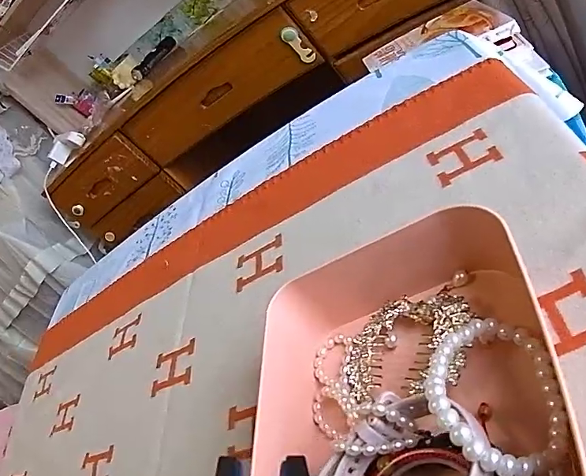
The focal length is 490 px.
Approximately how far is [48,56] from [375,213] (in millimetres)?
1580

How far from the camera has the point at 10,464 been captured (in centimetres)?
44.6

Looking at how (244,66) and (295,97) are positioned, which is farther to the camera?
(295,97)

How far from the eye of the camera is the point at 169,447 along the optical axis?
29.7 centimetres

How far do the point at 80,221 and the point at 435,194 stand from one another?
1.21m

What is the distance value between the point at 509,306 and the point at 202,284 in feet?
0.91

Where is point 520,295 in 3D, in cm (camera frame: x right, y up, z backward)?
(10.3, -2.2, -19.9)

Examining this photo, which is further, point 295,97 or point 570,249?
point 295,97

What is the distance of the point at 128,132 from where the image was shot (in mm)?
1131

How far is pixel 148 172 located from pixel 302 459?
1170 mm

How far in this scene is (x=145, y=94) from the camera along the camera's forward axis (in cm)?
104.9

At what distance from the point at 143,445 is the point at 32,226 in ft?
3.98

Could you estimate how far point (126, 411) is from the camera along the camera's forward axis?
1.185ft

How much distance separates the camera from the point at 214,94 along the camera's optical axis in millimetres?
1054

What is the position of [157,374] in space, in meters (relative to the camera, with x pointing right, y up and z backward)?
(-0.110, -0.109, -0.367)

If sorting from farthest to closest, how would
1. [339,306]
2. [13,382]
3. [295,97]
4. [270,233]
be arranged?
[13,382], [295,97], [270,233], [339,306]

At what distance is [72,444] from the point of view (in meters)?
0.38

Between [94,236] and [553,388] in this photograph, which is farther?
[94,236]

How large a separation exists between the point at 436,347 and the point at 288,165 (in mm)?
300

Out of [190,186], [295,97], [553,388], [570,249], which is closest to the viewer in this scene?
[553,388]

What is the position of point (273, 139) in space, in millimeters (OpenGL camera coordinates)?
(-21, 113, -545)

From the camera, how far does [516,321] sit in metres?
0.20

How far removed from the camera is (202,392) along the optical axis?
316 millimetres
